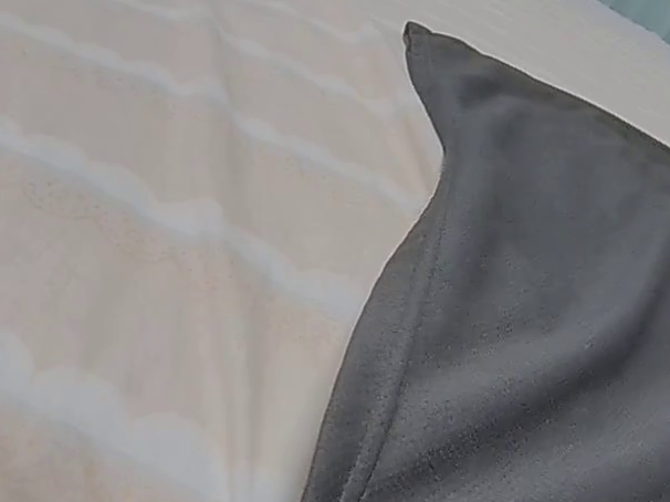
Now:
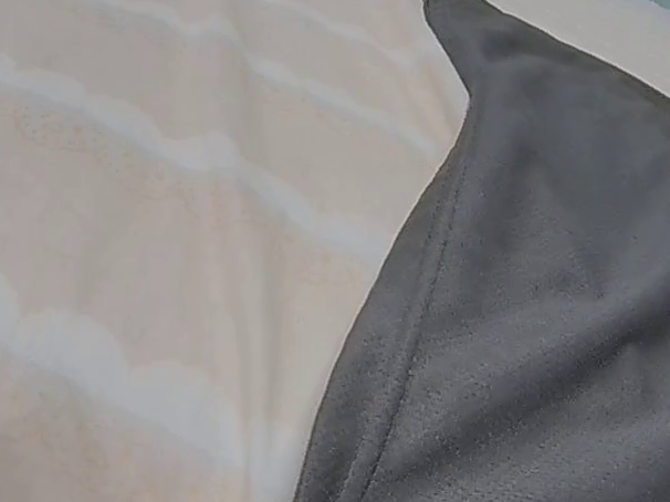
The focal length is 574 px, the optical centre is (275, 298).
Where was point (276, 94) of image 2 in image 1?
[262, 154]
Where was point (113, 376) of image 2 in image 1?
[116, 426]
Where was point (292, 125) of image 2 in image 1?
[275, 185]
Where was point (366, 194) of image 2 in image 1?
[342, 251]
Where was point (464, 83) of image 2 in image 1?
[439, 134]
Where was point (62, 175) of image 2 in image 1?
[67, 241]
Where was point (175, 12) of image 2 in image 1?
[168, 72]
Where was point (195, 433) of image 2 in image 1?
[186, 476]
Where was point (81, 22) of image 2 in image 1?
[80, 85]
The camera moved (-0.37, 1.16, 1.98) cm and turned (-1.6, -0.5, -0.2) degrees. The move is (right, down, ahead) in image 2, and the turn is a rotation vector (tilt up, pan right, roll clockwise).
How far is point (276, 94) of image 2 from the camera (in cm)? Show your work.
Match in image 1: (262, 154)
Lens distortion: too large to triangulate
Depth ≈ 20.9 cm
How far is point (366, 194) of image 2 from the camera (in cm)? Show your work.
Match in image 1: (342, 251)
Lens distortion: small
Without the rotation = (342, 251) rotated by (1.6, 0.5, 0.2) degrees = (347, 235)
Disparity in y = 235 - 194 = 41 px
Pixels from centre = 235 - 298 = -63 px
Depth = (focal length × move down - pixels from centre × move ahead) / disparity = (574 × 1.16 - (-63) × 1.98) / 41 = (665.84 - (-124.74)) / 41 = 790.58 / 41 = 19.3 cm
